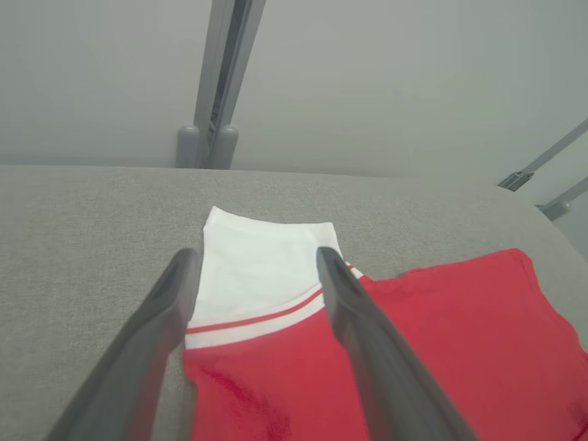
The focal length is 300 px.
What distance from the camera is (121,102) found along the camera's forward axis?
1.460 ft

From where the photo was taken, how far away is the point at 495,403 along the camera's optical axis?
268mm

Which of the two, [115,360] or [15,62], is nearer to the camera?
[115,360]

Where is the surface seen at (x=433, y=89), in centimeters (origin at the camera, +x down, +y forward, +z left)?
(-27.0, 64.0, -28.8)

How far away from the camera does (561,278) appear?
1.539 feet

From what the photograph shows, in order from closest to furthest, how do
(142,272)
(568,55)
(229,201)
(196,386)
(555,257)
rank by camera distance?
(196,386), (142,272), (229,201), (555,257), (568,55)

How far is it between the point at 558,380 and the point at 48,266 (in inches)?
18.10

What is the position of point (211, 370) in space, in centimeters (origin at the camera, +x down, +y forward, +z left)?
(9.8, 19.5, 5.4)

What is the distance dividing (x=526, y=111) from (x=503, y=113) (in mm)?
73

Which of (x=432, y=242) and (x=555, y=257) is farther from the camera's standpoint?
(x=555, y=257)

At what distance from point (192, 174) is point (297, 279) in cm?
16.1

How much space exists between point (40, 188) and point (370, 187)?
0.384 metres

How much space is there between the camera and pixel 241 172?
35.1 cm

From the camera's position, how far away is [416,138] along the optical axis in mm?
752

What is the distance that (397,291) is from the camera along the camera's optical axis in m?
0.303

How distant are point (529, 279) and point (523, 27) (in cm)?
49.4

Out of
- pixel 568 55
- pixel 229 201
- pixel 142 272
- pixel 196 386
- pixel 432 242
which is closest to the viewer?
pixel 196 386

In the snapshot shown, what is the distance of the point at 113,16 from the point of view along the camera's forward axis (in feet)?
1.151

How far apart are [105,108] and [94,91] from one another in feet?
0.105

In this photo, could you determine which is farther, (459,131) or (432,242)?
(459,131)

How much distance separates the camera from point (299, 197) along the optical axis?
1.165 feet

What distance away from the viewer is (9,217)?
0.208 metres

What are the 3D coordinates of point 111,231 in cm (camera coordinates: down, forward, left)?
(0.9, 23.3, 15.0)
